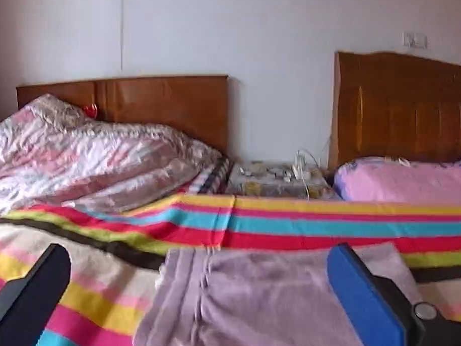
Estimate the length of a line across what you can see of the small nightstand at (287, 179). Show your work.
Real size ~ 47.7 cm
Edges: (230, 177), (326, 182)
Apparent size = sqrt((326 - 230)**2 + (182 - 177)**2) = 96 px
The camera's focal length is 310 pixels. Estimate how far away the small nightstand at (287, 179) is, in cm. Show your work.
Depth = focal length * real size / apparent size = 310 * 47.7 / 96 = 154.0 cm
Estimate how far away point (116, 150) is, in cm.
148.8
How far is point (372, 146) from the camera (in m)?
1.50
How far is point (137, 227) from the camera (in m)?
0.58
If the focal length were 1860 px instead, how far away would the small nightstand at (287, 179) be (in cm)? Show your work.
Depth = focal length * real size / apparent size = 1860 * 47.7 / 96 = 924.2 cm
